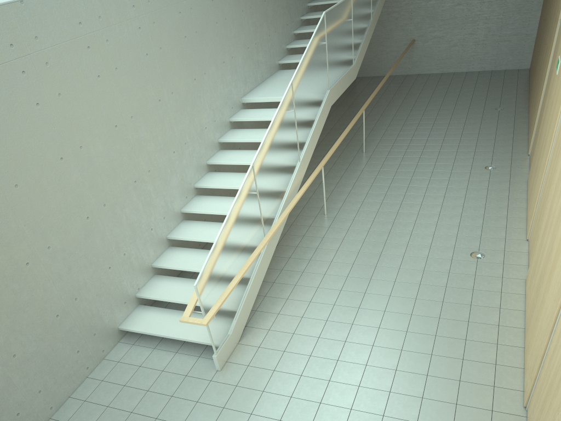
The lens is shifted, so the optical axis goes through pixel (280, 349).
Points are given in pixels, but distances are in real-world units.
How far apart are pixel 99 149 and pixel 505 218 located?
5675mm

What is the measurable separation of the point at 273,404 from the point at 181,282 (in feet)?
7.76

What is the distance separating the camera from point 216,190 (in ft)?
25.0

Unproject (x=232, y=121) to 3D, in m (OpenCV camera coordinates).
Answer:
(-0.80, -3.75, 7.64)

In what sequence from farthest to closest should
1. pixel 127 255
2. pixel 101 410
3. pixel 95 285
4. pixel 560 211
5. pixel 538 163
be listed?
pixel 538 163, pixel 127 255, pixel 95 285, pixel 101 410, pixel 560 211

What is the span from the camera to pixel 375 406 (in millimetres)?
4664

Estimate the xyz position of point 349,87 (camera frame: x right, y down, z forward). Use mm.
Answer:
(1954, -7457, 13230)

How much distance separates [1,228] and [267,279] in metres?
3.32

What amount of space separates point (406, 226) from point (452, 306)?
6.78 feet

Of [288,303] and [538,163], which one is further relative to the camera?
[538,163]

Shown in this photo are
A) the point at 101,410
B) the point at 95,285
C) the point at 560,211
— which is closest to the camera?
the point at 560,211

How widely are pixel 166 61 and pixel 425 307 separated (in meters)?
4.56

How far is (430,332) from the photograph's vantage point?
5349 millimetres

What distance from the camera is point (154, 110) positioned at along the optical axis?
5.93 meters

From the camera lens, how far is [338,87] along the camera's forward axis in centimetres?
769

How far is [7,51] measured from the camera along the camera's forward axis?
406 centimetres

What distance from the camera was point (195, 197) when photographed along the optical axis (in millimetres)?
7027

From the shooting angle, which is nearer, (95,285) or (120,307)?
(95,285)

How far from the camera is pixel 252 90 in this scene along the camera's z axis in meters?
8.20

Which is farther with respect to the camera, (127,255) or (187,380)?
(127,255)

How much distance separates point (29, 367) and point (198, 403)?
69.2 inches

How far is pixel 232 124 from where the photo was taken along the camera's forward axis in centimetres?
777

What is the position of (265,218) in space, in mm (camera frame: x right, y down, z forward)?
(-184, -1661, 5884)
